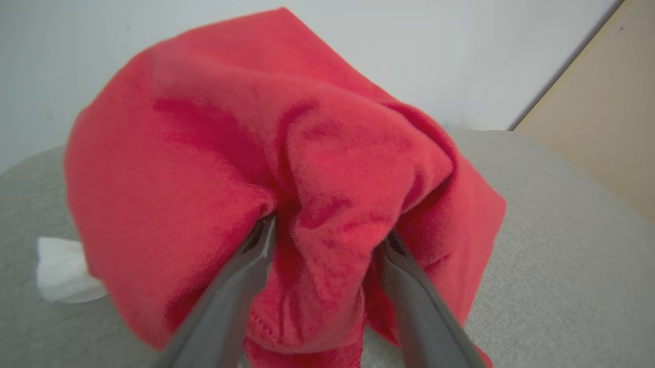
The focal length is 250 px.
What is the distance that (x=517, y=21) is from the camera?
0.48 meters

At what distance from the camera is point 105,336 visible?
99 millimetres

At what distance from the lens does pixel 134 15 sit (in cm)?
24.3

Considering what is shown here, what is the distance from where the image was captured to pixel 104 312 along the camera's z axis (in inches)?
4.12

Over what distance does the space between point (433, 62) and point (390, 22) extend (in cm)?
14.5

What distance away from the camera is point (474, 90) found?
0.58 metres

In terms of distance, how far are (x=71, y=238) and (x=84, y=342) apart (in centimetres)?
5.7

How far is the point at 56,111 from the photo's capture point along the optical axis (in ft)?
0.88

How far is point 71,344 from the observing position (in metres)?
0.10

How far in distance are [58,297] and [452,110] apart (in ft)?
2.33

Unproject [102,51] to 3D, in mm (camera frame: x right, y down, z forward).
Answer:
(-236, -160, 251)

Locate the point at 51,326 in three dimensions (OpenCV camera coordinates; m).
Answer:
(-0.118, 0.053, 0.100)

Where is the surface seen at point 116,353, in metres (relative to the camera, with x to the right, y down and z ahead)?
(-0.084, 0.061, 0.096)

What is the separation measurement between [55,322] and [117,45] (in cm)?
28.7

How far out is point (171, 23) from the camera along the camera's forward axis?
0.862 ft

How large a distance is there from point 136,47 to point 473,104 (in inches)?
27.05

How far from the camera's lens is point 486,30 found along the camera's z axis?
0.46 metres
